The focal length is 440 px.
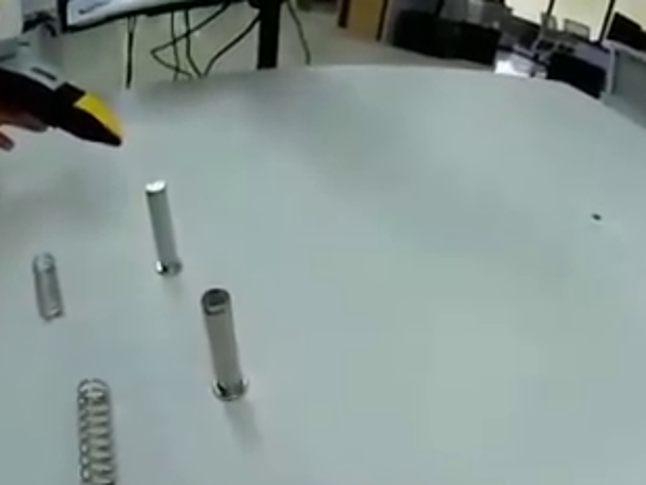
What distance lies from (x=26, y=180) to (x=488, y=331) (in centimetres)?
42.2

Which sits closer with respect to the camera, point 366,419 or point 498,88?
point 366,419

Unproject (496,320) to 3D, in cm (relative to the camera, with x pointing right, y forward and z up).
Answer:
(10.4, 24.8, -4.4)

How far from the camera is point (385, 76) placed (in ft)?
2.224

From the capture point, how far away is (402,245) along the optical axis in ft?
0.987

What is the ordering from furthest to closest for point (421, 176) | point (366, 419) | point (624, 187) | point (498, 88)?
point (498, 88) > point (624, 187) > point (421, 176) > point (366, 419)

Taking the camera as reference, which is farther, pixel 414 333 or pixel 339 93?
pixel 339 93

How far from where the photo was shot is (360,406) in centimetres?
19.5

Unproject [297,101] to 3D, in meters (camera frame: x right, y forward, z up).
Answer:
(-0.032, 0.535, 0.177)

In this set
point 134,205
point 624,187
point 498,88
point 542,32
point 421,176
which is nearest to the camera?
point 134,205

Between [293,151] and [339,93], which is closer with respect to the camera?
[293,151]

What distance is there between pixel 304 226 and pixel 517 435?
194 millimetres

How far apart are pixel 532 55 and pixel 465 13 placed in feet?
3.025

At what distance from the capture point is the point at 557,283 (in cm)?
28.5

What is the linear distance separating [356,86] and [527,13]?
5.606 meters

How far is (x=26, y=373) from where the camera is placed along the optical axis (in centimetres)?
19.3

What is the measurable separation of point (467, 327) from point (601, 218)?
0.808 ft

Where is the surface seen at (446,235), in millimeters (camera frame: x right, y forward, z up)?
(89, 316, 7)

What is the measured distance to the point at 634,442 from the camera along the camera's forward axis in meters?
0.179

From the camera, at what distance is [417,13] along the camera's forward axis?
4.420 m

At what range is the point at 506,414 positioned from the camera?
0.193m

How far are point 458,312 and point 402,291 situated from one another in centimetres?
3.6

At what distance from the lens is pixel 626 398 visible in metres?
0.204
